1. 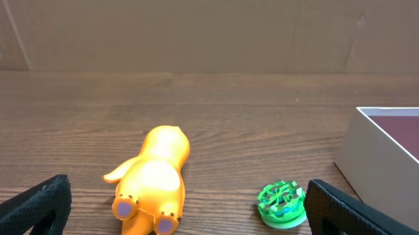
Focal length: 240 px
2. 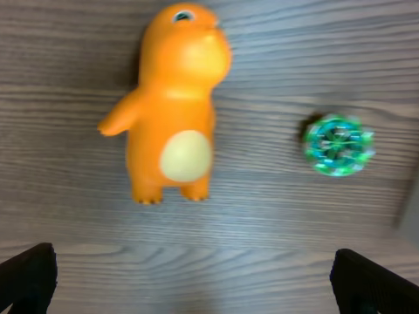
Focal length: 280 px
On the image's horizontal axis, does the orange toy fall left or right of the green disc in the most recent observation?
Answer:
left
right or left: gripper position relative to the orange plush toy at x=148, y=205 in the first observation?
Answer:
right
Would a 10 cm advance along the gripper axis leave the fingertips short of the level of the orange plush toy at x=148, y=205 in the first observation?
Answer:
no
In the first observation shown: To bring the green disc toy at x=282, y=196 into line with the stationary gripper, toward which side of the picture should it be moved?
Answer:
left
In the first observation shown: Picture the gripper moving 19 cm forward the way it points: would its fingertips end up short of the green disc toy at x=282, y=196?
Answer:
no
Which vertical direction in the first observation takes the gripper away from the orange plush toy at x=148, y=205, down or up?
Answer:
up
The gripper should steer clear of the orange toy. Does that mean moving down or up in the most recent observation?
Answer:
down
